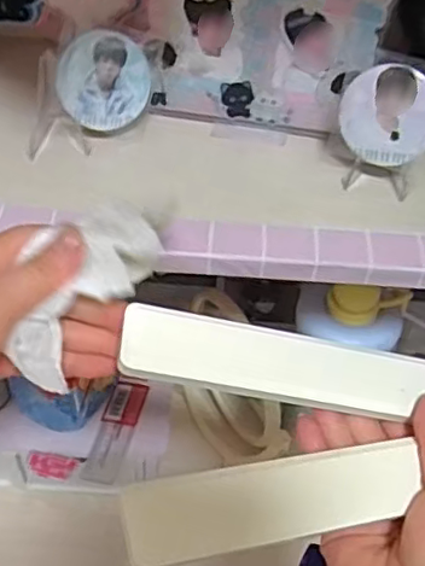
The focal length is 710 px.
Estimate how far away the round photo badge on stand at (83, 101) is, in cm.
42.8
